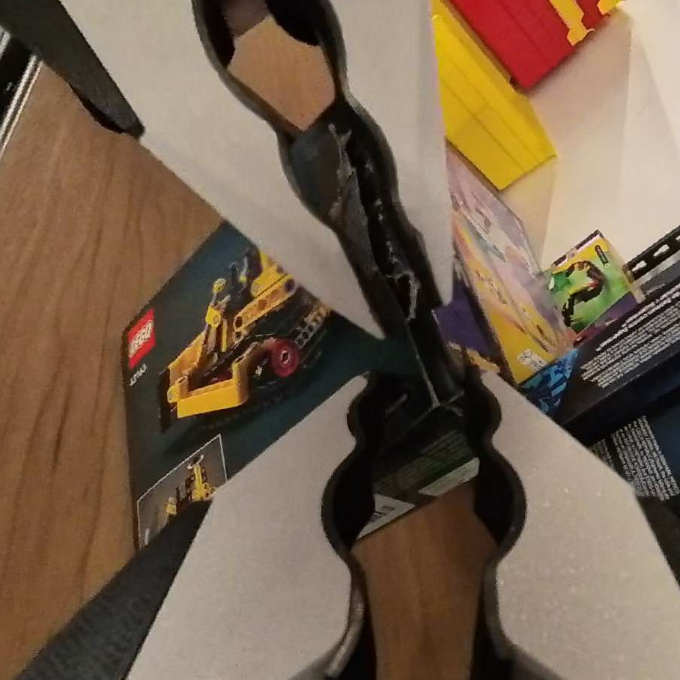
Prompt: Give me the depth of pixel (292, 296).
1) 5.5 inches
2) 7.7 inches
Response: 2

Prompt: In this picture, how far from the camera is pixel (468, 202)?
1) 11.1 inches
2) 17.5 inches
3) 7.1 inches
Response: 2

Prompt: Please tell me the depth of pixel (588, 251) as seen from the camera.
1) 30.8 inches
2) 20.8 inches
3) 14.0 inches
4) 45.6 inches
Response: 2

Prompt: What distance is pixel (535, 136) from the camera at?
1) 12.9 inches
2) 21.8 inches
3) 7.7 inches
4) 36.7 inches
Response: 4

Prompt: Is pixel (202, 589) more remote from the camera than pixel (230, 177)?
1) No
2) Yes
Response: 1

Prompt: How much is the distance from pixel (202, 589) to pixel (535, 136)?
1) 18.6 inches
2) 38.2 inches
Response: 2

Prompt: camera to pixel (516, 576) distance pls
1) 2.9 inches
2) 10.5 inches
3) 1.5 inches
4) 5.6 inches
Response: 1

